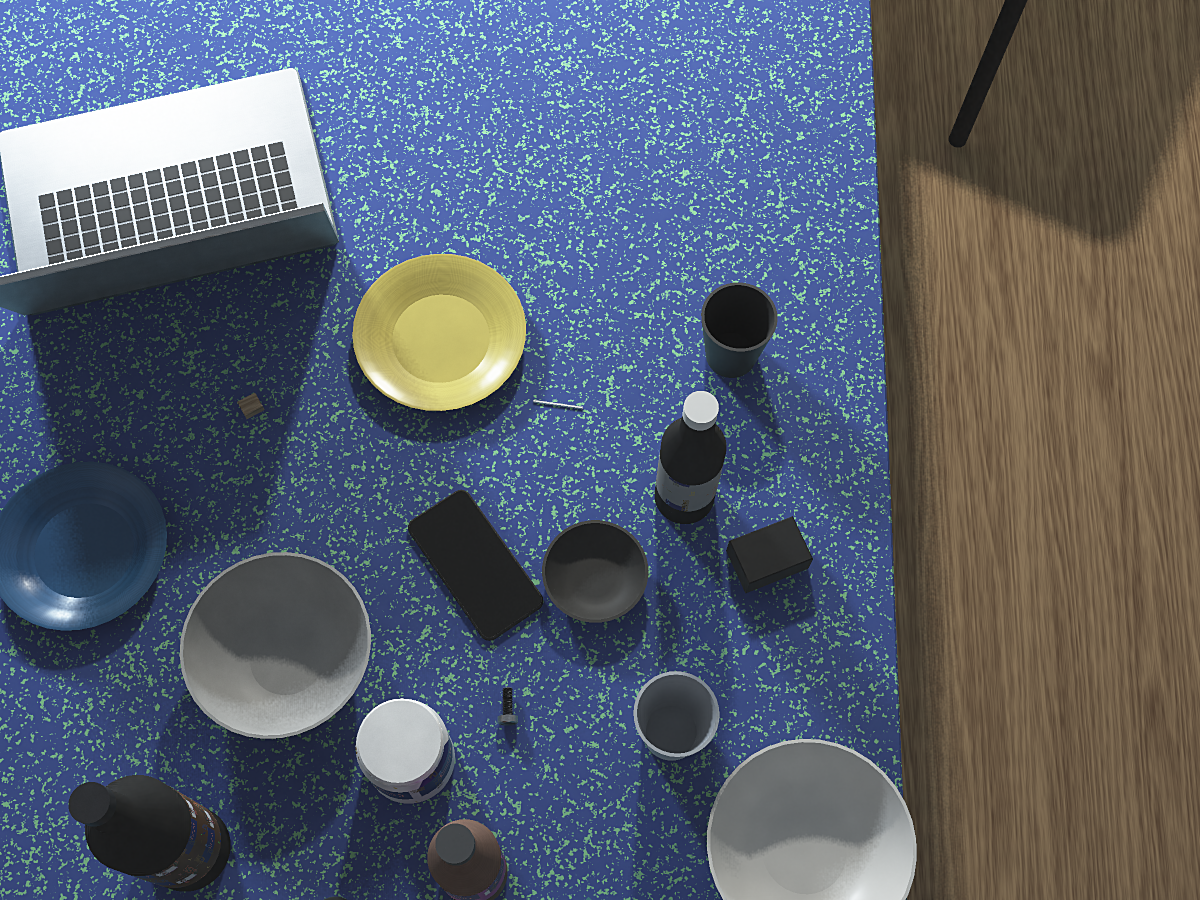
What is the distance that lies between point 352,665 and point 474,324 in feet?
1.243

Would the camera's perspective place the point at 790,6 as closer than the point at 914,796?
Yes

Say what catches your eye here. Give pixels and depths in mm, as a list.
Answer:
- bolt (507, 709): 1426 mm
- phone (475, 565): 1480 mm

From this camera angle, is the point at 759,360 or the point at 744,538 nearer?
the point at 744,538

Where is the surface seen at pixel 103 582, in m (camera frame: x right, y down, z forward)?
(-0.481, 0.128, 1.475)

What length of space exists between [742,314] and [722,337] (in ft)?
0.136

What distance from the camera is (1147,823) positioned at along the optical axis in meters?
2.009

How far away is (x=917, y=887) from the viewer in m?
1.976

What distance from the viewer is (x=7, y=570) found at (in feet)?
4.807

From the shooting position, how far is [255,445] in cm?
153.1

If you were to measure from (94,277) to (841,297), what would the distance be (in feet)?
2.463

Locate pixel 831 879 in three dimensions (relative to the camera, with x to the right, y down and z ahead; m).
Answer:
(0.210, 0.390, 1.383)

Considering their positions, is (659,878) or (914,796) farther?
(914,796)

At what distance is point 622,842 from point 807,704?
0.715ft

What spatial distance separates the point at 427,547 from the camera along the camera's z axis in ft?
4.877

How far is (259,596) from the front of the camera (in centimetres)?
145.4

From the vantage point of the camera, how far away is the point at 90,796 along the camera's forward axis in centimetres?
111.0

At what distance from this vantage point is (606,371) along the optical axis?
156.4 cm
